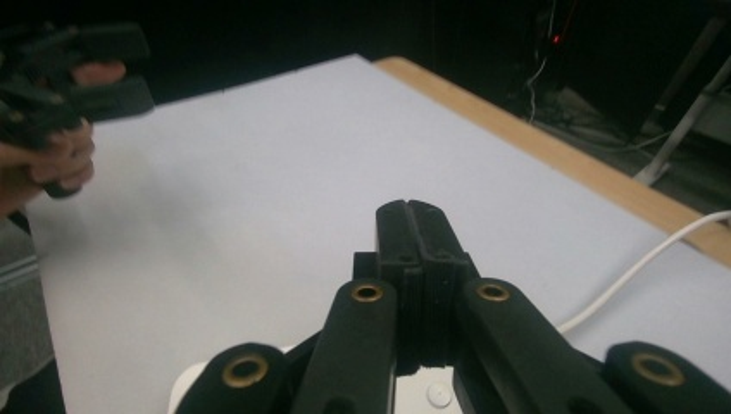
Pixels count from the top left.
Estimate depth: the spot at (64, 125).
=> 23.4 centimetres
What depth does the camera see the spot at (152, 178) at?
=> 40.2 centimetres
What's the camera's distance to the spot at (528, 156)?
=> 47.4 centimetres
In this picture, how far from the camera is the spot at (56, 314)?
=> 28.1 centimetres
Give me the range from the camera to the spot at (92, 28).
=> 28.9 centimetres
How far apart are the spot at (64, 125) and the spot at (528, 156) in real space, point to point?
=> 46.5 centimetres
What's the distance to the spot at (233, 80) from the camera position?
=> 105.9 centimetres
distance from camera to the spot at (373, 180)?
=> 42.3 centimetres
